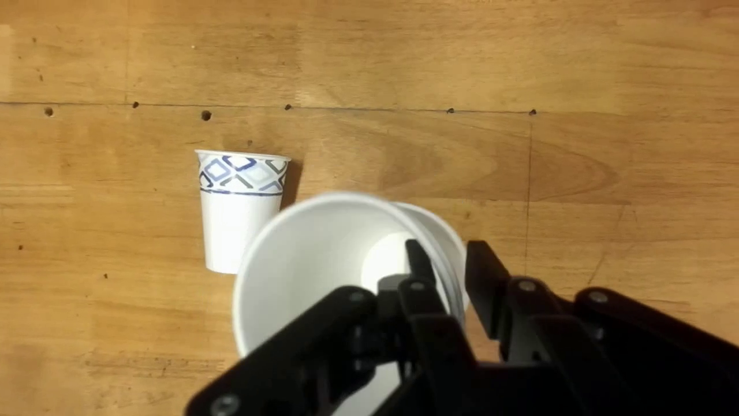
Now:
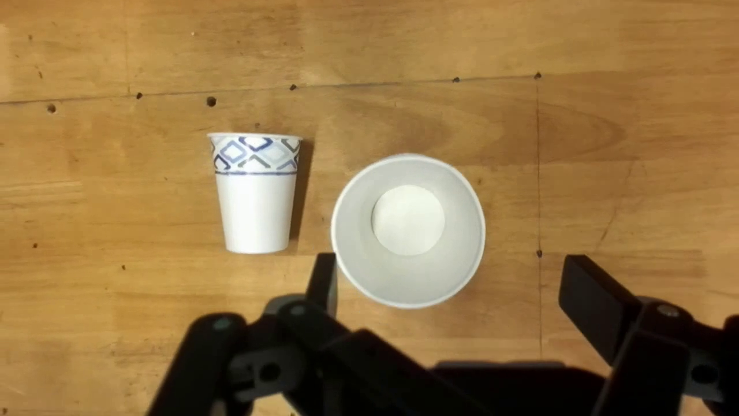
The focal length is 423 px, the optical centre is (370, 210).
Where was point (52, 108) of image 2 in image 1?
[49, 112]
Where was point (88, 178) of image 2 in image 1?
[78, 184]
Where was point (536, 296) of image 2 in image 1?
hidden
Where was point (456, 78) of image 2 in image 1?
[450, 109]
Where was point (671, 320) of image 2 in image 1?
on the gripper
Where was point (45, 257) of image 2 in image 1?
[28, 259]
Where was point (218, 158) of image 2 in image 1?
[202, 175]
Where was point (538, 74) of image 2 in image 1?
[533, 111]
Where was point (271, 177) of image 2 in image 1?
[253, 198]
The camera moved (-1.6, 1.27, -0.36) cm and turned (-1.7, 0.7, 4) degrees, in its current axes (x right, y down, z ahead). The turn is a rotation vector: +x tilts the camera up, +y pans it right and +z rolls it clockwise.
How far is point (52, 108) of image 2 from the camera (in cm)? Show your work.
Match in image 1: (49, 112)
Lens distortion: small
Corrected for the turn = (49, 112) rotated by (1.7, -0.7, -4) degrees = (32, 121)
Shift in x = 32 - 52 = -20 px
Pixels from centre = 32 - 370 = -338 px
Depth = (focal length × move right - pixels from centre × move ahead) / shift = (423 × (-1.6) - (-338) × (-0.36)) / (-20) = (-676.8 - 121.68) / (-20) = -798.48 / (-20) = 39.9 cm
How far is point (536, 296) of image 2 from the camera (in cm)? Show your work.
Match in image 1: hidden, so can't triangulate
Estimated depth ≈ 37.4 cm
